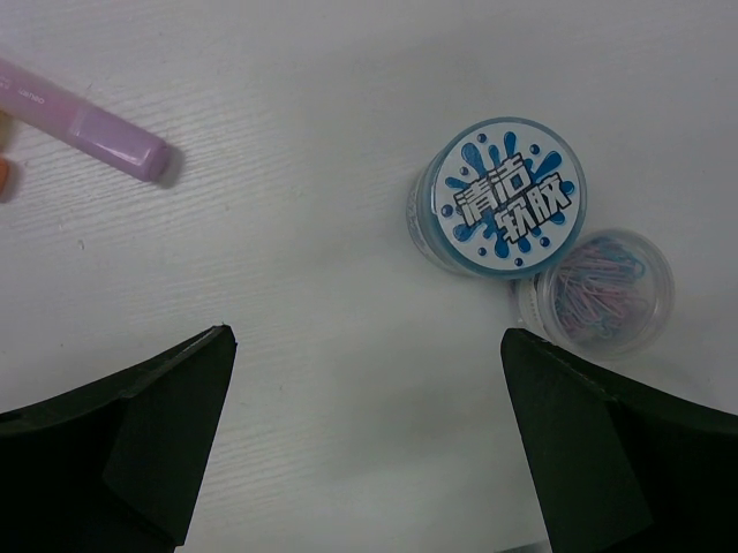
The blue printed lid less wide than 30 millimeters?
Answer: no
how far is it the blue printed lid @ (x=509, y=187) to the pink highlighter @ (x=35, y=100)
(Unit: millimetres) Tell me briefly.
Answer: Estimated: 231 millimeters.
